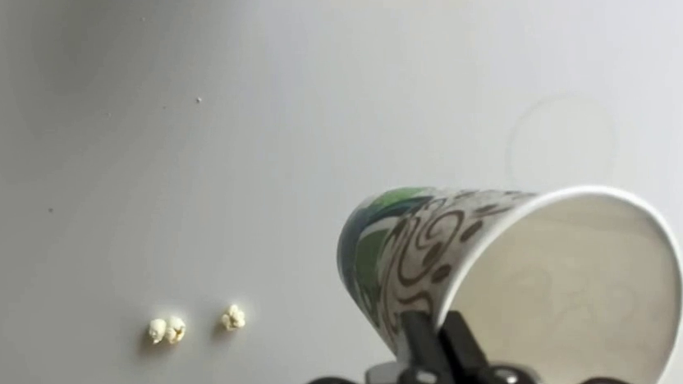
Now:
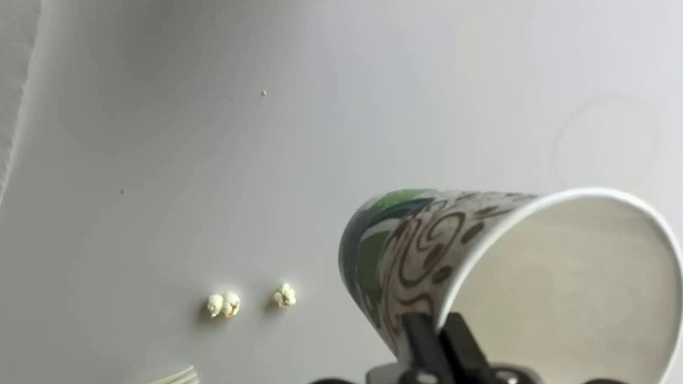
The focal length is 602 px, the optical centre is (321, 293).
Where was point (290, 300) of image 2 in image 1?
[238, 322]
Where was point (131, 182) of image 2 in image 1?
[60, 199]
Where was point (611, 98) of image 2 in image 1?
[563, 95]
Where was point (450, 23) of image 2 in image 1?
[389, 21]
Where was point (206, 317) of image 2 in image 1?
[148, 344]
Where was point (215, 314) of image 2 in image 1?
[157, 341]
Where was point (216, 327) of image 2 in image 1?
[160, 355]
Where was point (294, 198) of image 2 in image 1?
[237, 212]
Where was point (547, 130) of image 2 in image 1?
[499, 131]
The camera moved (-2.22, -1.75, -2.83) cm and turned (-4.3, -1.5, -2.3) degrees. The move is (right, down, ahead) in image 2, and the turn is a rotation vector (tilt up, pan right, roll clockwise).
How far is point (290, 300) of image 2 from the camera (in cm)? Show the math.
In image 1: (238, 322)
Lens distortion: small
Corrected for the turn = (238, 322) rotated by (4.3, 1.5, 2.3) degrees = (254, 274)
Shift in x = 254 − 290 = -36 px
Pixels from centre = 254 − 321 = -67 px
Depth = (focal length × move right − pixels from centre × move ahead) ÷ shift = (602 × (-2.22) − (-67) × (-2.83)) ÷ (-36) = (-1336.44 − 189.61) ÷ (-36) = -1526.05 ÷ (-36) = 42.4 cm
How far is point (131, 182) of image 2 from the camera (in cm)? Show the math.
In image 1: (60, 199)
Lens distortion: small
Corrected for the turn = (60, 199) rotated by (4.3, 1.5, 2.3) degrees = (80, 143)
Shift in x = 80 − 131 = -51 px
Pixels from centre = 80 − 321 = -241 px
Depth = (focal length × move right − pixels from centre × move ahead) ÷ shift = (602 × (-2.22) − (-241) × (-2.83)) ÷ (-51) = (-1336.44 − 682.03) ÷ (-51) = -2018.47 ÷ (-51) = 39.6 cm
